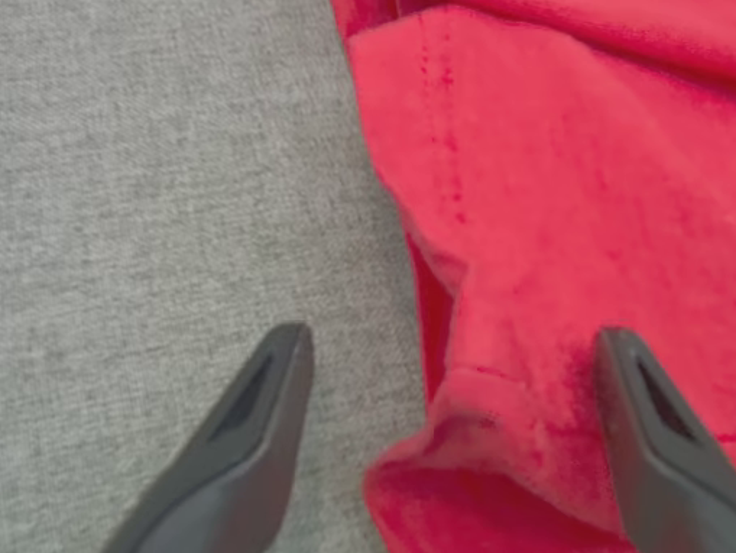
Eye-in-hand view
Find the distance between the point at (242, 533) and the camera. 7.7 centimeters
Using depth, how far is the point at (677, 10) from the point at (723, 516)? 10.7 centimeters
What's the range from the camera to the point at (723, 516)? 6.8 centimeters
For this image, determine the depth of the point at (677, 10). 13.7 centimeters
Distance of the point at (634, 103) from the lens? 12.1 centimeters
